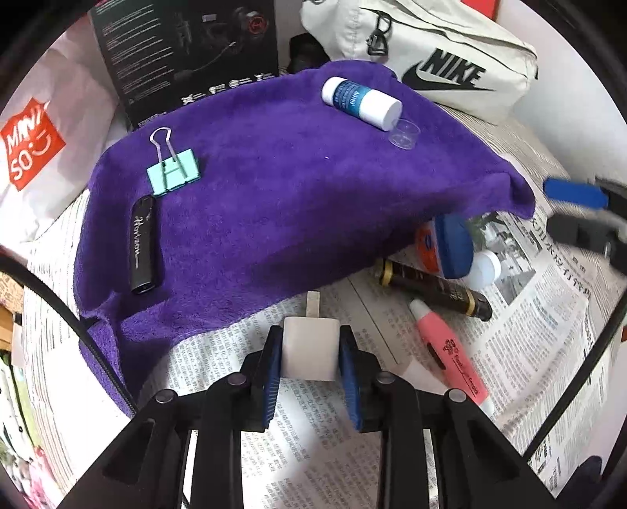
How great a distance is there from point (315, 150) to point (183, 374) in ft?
0.619

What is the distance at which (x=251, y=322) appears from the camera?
5.12 inches

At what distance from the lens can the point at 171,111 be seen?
0.220 meters

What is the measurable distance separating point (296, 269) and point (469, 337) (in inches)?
4.55

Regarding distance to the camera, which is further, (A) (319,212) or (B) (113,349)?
(A) (319,212)

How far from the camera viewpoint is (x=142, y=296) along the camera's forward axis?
12.7 centimetres

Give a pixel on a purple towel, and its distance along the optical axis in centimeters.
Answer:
(294, 196), 16.0 centimeters

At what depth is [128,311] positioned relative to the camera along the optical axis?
0.113 metres

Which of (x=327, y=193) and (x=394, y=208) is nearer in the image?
(x=394, y=208)

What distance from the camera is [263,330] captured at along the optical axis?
128 millimetres

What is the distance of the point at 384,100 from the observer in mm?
168

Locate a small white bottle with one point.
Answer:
[486, 268]

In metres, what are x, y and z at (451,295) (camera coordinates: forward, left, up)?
(0.118, -0.080, -0.013)

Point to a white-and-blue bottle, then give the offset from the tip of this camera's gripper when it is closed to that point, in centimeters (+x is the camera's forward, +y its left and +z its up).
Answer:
(361,102), offset (4.8, -4.8, 19.2)

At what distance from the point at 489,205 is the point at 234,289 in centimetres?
19.9

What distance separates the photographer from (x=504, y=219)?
0.162 meters

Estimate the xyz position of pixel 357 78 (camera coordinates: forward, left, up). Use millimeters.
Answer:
(210, -56, 227)

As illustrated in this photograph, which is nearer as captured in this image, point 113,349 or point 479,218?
point 113,349

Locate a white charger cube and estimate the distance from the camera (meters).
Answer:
[310,347], 0.103 meters

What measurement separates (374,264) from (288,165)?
10.2 centimetres

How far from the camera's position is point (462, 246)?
0.358 feet

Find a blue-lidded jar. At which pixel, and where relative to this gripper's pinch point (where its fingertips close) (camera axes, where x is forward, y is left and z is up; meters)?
[451, 245], offset (-0.021, -0.074, 0.049)

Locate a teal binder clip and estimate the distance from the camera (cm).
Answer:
[174,172], 16.0 cm
